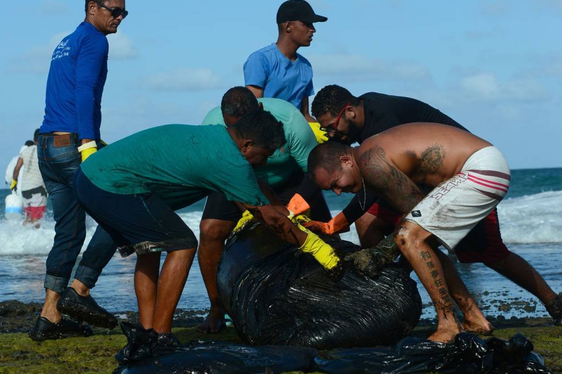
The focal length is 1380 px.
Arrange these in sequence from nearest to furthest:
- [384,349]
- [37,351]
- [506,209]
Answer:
[384,349]
[37,351]
[506,209]

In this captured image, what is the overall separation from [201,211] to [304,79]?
4386cm

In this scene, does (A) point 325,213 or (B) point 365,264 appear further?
(A) point 325,213

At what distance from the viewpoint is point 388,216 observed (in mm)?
9427

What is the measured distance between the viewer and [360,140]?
902cm

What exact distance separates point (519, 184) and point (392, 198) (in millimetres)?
63318

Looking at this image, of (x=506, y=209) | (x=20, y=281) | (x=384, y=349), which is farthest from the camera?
(x=506, y=209)

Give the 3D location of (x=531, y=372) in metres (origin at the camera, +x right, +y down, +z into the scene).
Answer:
(1.11, 0.82, 6.13)

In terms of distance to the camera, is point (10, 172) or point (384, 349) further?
point (10, 172)

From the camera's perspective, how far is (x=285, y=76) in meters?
10.3

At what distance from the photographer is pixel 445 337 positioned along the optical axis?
7.33 metres

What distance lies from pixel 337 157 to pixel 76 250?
1.97m

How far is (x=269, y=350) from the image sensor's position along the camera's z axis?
6.59m

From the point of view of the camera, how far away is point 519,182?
235 ft

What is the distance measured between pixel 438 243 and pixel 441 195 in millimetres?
646

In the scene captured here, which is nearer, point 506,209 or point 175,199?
point 175,199

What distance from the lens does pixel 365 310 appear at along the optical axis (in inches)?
291

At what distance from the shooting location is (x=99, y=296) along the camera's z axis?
44.7 ft

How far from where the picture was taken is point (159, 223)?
7.22 meters

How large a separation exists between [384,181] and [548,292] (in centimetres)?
191

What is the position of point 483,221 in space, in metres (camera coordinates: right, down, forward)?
(1.27, 0.21, 8.65)

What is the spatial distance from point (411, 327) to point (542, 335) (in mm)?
955

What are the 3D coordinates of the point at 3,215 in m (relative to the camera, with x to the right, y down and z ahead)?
(-11.58, 1.19, 57.58)
